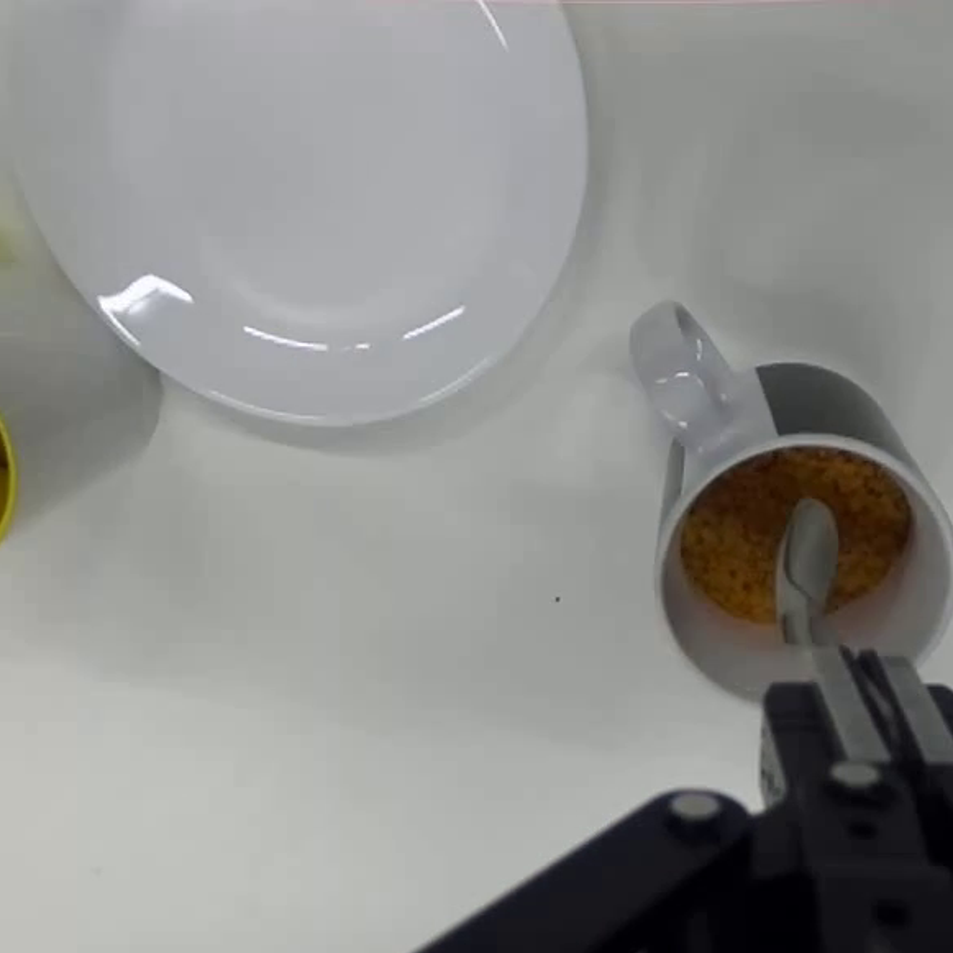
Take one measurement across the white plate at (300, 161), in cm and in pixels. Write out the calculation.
Actual span ≈ 18.3 cm
Edge pixels: (31, 212), (578, 212)
Apparent span = 578 - 31 = 547 px
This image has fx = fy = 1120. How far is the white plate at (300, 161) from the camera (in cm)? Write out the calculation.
Depth = focal length × actual span / apparent span = 1120 × 18.3 / 547 = 37.5 cm
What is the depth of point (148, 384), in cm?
40.8
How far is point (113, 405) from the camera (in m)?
0.385
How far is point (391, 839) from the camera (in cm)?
49.3
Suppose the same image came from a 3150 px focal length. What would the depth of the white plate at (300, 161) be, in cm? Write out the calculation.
Depth = focal length × actual span / apparent span = 3150 × 18.3 / 547 = 105.4 cm
